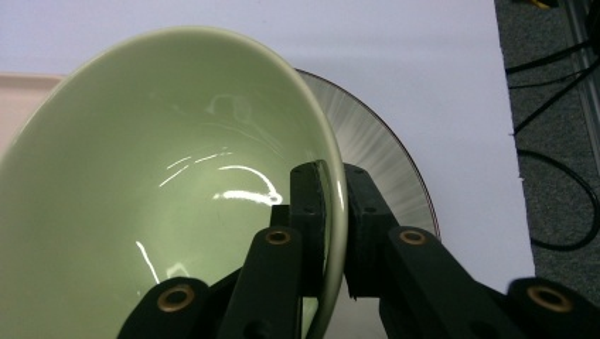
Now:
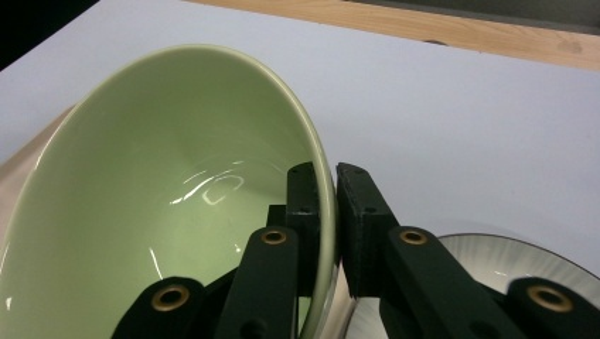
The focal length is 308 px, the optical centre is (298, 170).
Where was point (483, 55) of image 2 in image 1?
out of view
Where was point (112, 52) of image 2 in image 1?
out of view
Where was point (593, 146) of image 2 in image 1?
out of view
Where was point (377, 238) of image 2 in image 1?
on the gripper
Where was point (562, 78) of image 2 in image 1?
out of view
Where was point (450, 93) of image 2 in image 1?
out of view
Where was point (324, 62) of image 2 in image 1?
out of view
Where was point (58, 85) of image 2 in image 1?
out of view
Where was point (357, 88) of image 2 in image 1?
out of view
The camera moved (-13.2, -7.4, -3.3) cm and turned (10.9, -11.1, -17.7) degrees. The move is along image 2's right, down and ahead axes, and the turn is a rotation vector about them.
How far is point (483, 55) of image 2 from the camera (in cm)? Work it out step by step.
Same point in image 1: out of view, so can't triangulate
Depth by eye ~ 33.0 cm
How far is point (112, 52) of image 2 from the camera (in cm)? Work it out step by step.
Same point in image 1: out of view, so can't triangulate
Depth by eye ~ 42.7 cm
